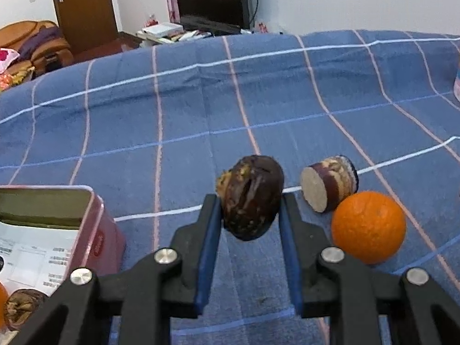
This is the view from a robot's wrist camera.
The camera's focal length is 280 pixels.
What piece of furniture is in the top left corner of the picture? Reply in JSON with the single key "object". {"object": "armchair"}
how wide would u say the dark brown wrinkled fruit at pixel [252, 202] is 2.6 centimetres
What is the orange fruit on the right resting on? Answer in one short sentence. The orange fruit is resting on a blue cloth with a pattern of lines.
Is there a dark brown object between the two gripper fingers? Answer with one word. Yes
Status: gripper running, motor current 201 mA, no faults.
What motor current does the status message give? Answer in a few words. 201 mA
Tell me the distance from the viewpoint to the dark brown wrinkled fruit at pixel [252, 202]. 10.7 centimetres
